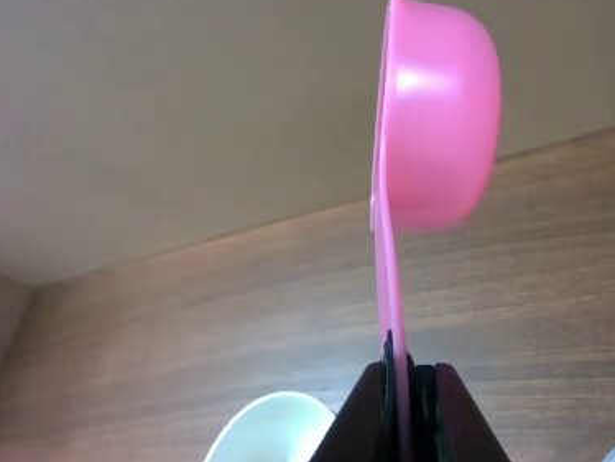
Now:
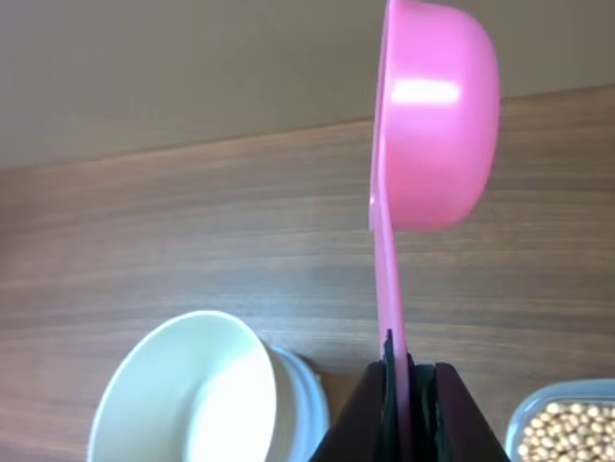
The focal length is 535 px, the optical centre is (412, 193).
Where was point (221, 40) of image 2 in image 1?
[268, 131]
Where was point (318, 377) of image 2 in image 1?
hidden
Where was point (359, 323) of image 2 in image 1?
hidden
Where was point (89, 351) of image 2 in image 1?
[178, 439]
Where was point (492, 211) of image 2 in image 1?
[547, 259]
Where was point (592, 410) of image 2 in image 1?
out of view
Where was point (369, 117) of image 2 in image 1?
hidden
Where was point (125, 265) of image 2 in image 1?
[203, 351]
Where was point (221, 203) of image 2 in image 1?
[285, 281]
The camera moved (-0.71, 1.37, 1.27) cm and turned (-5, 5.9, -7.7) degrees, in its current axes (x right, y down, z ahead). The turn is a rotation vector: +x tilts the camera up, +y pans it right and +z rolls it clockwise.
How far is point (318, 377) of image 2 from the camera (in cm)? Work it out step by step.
Match in image 1: hidden, so can't triangulate
Depth ≈ 47.1 cm
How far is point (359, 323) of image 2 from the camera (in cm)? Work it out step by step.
Match in image 1: hidden, so can't triangulate
Depth ≈ 48.9 cm
